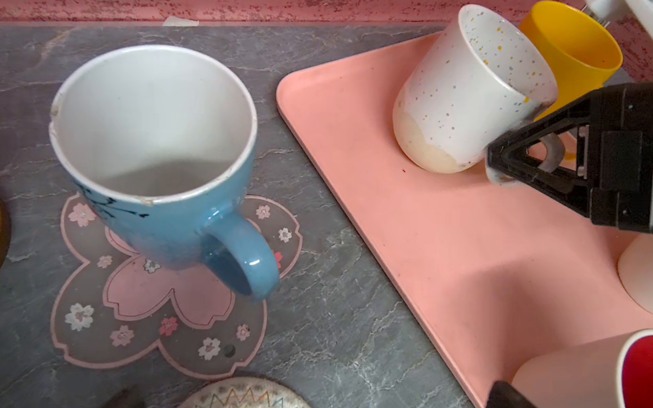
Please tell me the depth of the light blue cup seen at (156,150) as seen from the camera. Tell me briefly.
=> The light blue cup seen at (156,150) sits about 0.20 m away.
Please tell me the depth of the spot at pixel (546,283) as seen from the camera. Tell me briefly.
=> The spot at pixel (546,283) sits about 0.28 m away.
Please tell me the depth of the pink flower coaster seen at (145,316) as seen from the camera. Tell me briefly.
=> The pink flower coaster seen at (145,316) sits about 0.20 m away.
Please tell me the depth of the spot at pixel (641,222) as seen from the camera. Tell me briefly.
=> The spot at pixel (641,222) sits about 0.17 m away.
